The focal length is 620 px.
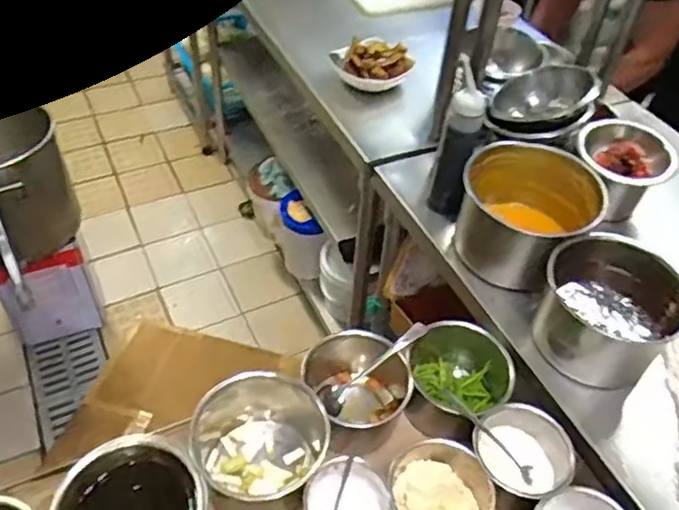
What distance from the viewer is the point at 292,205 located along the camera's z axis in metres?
1.628

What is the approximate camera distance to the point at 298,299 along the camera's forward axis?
1.847 metres

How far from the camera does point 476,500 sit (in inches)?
29.22

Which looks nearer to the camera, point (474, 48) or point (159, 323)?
point (474, 48)

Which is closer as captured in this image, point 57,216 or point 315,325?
point 57,216

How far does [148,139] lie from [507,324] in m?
1.932

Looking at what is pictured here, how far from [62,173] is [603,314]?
1.223 m

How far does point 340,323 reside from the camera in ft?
5.474

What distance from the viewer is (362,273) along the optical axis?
133.5 centimetres

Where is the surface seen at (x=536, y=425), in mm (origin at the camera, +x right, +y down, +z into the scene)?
(245, 212, 772)

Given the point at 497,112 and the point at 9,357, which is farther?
the point at 9,357

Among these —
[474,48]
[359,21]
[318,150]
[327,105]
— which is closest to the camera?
[474,48]

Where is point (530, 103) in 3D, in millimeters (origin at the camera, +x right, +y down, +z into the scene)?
(315, -250, 1025)

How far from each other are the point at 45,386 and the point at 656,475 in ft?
4.824

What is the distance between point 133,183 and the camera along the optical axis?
223.3 centimetres

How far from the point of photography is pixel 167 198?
7.100ft

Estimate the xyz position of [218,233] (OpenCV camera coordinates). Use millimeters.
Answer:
(-399, -72, 2049)

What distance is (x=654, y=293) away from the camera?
0.789 m

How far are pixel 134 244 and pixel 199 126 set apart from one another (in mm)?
634

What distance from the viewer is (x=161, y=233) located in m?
2.046

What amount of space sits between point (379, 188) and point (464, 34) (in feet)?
0.927

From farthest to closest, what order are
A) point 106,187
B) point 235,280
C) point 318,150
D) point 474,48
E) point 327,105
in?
point 106,187 > point 235,280 > point 318,150 > point 327,105 > point 474,48

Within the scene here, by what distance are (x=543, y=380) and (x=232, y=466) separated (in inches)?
16.08
